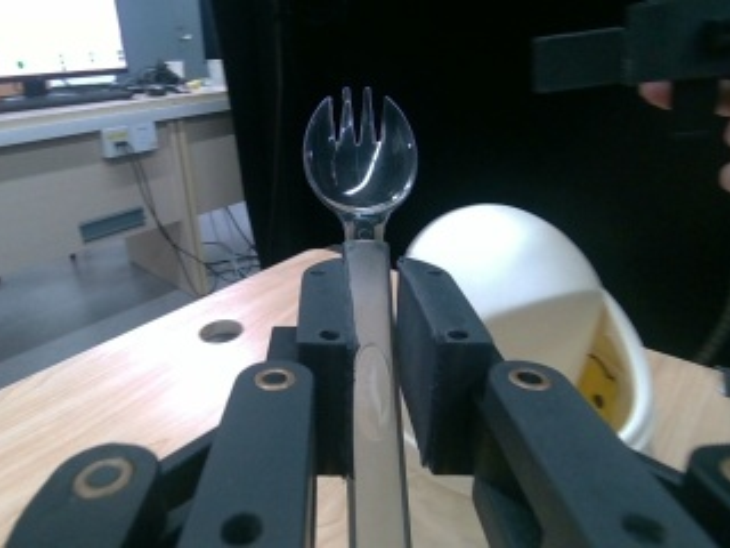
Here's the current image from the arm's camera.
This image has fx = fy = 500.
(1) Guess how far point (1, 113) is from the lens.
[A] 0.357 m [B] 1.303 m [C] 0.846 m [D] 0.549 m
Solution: B
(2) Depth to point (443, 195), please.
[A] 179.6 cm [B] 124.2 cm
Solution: B
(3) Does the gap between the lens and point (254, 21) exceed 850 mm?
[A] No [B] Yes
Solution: B
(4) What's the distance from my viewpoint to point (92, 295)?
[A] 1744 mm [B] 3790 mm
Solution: A
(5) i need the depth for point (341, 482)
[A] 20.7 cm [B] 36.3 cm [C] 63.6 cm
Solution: B
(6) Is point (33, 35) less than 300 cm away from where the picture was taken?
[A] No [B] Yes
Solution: B
